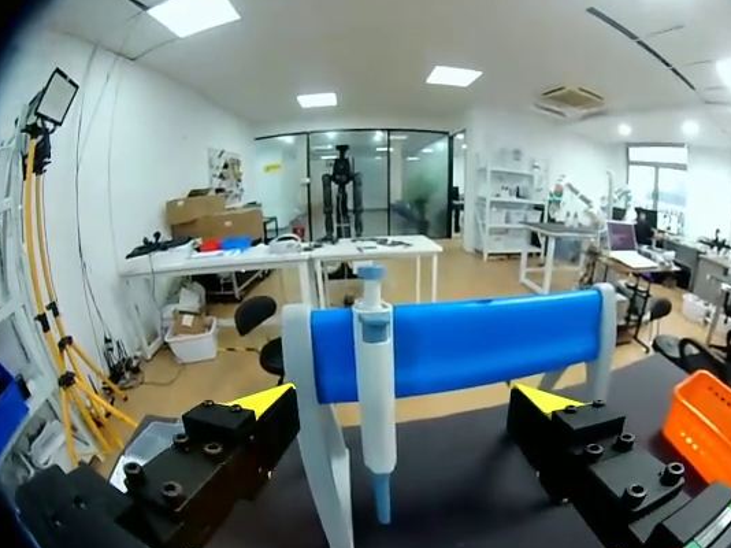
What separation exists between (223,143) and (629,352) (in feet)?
18.182

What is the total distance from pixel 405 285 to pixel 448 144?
362.7 centimetres

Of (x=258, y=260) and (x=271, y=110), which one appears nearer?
(x=258, y=260)

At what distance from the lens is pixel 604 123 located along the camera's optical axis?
10.003ft

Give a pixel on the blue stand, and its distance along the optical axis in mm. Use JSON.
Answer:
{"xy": [457, 337], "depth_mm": 203}

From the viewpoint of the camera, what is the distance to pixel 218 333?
7.512ft

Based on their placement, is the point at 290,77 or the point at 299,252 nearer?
the point at 299,252

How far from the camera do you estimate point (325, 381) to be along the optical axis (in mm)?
200

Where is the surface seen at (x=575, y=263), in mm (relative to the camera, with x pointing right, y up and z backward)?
(3339, 193, -3783)

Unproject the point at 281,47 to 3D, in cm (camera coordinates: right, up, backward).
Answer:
(-91.6, 222.4, -214.0)

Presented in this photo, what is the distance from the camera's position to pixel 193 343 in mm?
1800

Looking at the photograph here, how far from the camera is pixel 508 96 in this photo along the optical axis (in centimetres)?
330.5

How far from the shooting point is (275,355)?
136.1 centimetres

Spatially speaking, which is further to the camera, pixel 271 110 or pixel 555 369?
pixel 271 110

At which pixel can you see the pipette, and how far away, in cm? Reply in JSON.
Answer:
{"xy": [375, 404], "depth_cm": 17.1}

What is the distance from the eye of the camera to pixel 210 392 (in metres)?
1.549

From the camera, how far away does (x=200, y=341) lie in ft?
5.978

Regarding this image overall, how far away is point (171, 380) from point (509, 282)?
11.677 ft

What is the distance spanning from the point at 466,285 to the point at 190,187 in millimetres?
3589
